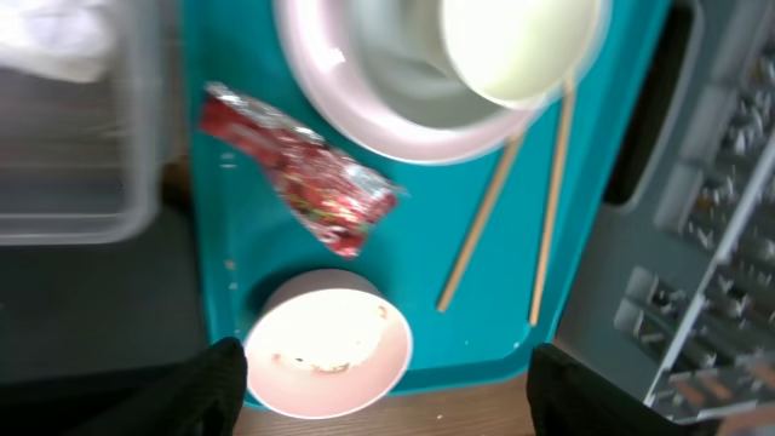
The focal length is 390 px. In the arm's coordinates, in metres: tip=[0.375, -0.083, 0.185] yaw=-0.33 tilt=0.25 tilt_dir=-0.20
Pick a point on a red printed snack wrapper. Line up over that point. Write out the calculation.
Red printed snack wrapper: pixel (337, 194)
Spot straight below the gripper: (319, 163)
Error right in the image ≈ 0.010 m
Error up in the image ≈ -0.022 m
Image right, in the arm's axes = (cos(yaw), sin(yaw)) = (cos(-0.33), sin(-0.33)) = (0.946, -0.324)
Image up, in the arm's axes = (-sin(yaw), cos(yaw)) = (0.324, 0.946)
Move = error right · image right + error up · image up = 0.010 · (0.946, -0.324) + (-0.022) · (0.324, 0.946) = (0.002, -0.024) m
New position = tip + move = (0.375, -0.083) + (0.002, -0.024) = (0.377, -0.107) m
Length of the move = √(0.002² + (-0.024)²) = 0.024 m
Lined up to begin with (within 0.02 m)? 0.024 ≥ 0.02, so no
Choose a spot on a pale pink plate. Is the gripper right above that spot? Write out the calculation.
Pale pink plate: pixel (313, 19)
Spot straight below the gripper: (319, 163)
Error right in the image ≈ 0.002 m
Error up in the image ≈ 0.081 m
Image right, in the arm's axes = (cos(yaw), sin(yaw)) = (cos(-0.33), sin(-0.33)) = (0.946, -0.324)
Image up, in the arm's axes = (-sin(yaw), cos(yaw)) = (0.324, 0.946)
Move = error right · image right + error up · image up = 0.002 · (0.946, -0.324) + 0.081 · (0.324, 0.946) = (0.028, 0.076) m
New position = tip + move = (0.375, -0.083) + (0.028, 0.076) = (0.403, -0.007) m
Length of the move = √(0.028² + 0.076²) = 0.081 m
Lined up (within 0.02 m)? 0.081 ≥ 0.02, so no
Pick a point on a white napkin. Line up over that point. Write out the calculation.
White napkin: pixel (57, 32)
Spot straight below the gripper: (319, 163)
Error right in the image ≈ -0.114 m
Error up in the image ≈ 0.073 m
Image right, in the arm's axes = (cos(yaw), sin(yaw)) = (cos(-0.33), sin(-0.33)) = (0.946, -0.324)
Image up, in the arm's axes = (-sin(yaw), cos(yaw)) = (0.324, 0.946)
Move = error right · image right + error up · image up = -0.114 · (0.946, -0.324) + 0.073 · (0.324, 0.946) = (-0.084, 0.106) m
New position = tip + move = (0.375, -0.083) + (-0.084, 0.106) = (0.291, 0.023) m
Length of the move = √((-0.084)² + 0.106²) = 0.135 m
Lined up to begin with (within 0.02 m)? 0.135 ≥ 0.02, so no
